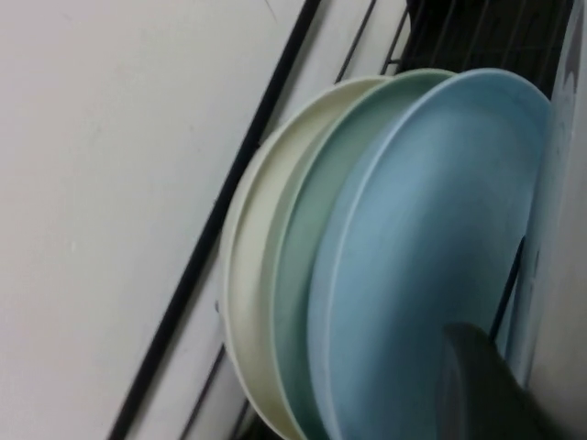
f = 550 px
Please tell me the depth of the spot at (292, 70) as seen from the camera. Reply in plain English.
The spot at (292, 70) is at a depth of 16.3 inches.
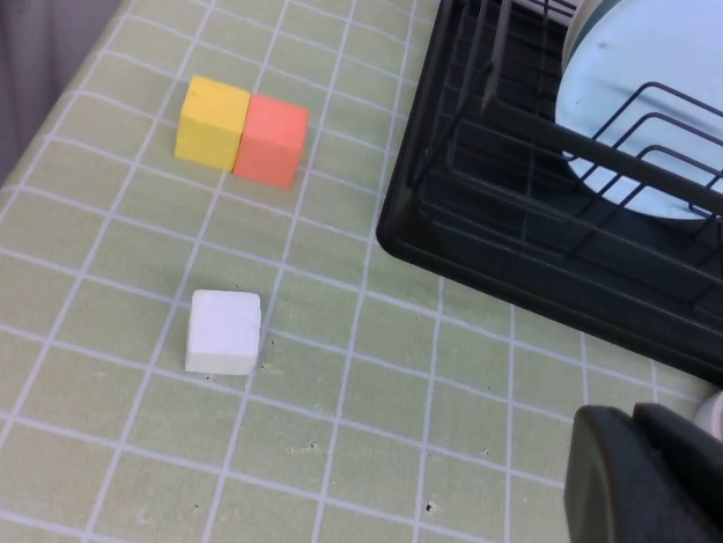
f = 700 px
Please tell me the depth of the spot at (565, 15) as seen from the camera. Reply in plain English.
The spot at (565, 15) is at a depth of 25.9 inches.
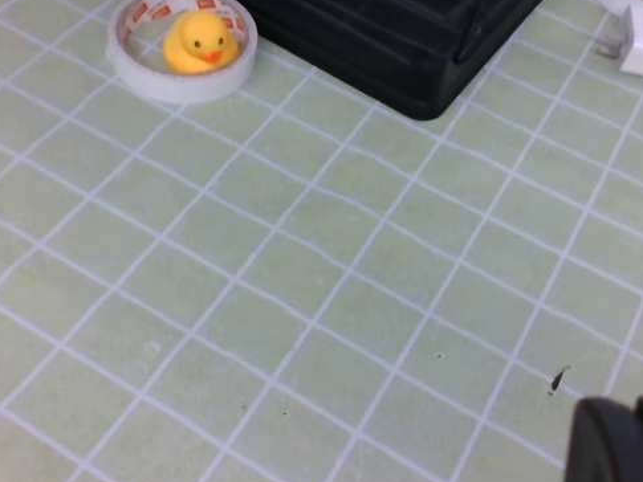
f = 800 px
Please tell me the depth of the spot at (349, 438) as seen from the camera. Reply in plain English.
The spot at (349, 438) is at a depth of 15.2 inches.
